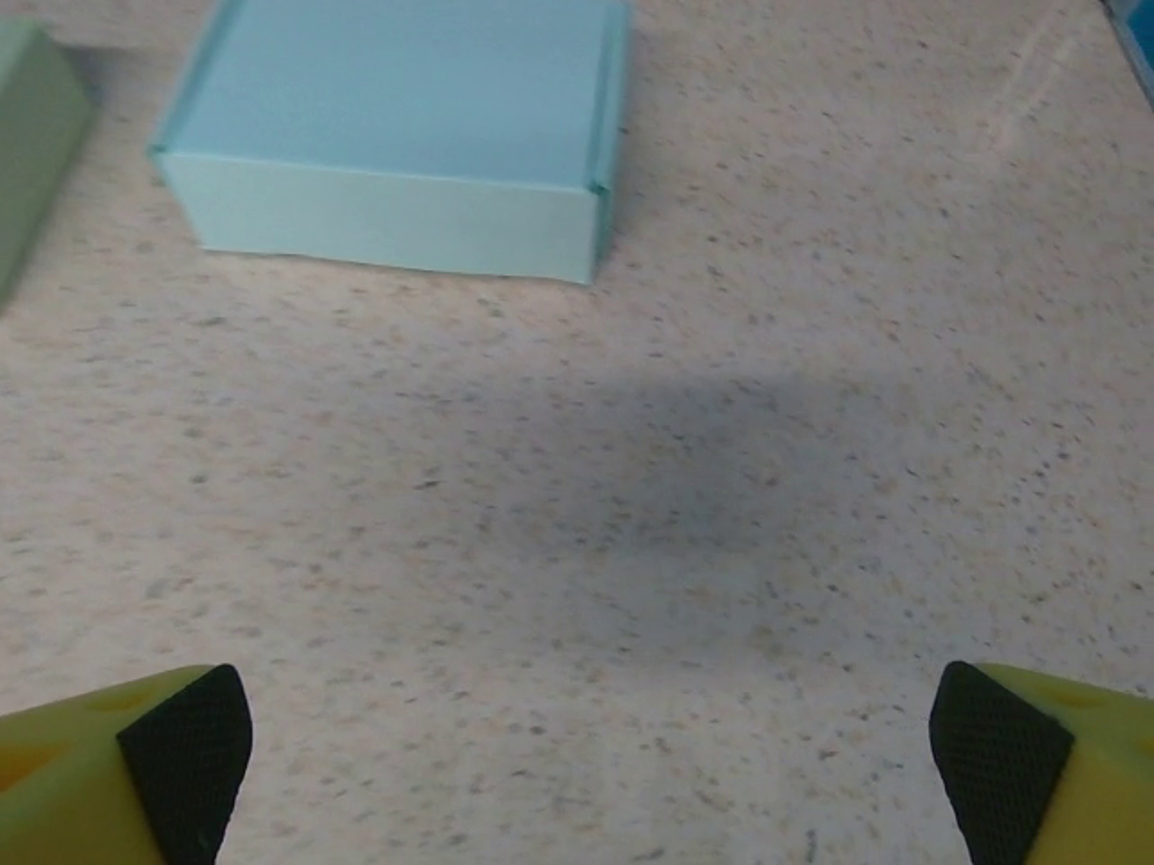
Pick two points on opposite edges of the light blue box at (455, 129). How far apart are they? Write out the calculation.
Real size ≈ 15.3 cm
Endpoints: (170, 107), (617, 142)
Size in the image = sqrt((617 - 170)^2 + (142 - 107)^2) = 448 px
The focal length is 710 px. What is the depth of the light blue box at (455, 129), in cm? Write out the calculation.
Distance = focal length * real size / size in the image = 710 * 15.3 / 448 = 24.2 cm
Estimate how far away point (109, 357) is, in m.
0.245
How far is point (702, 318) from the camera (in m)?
0.261
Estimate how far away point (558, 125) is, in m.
0.240
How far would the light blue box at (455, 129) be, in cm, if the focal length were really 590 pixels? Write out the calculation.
Distance = focal length * real size / size in the image = 590 * 15.3 / 448 = 20.1 cm
